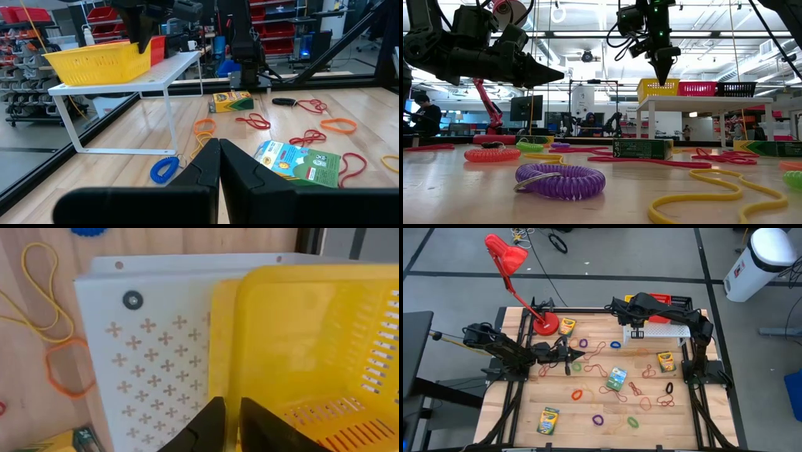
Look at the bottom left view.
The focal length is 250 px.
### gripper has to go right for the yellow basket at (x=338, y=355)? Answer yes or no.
yes

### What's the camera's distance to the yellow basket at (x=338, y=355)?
19.0 centimetres

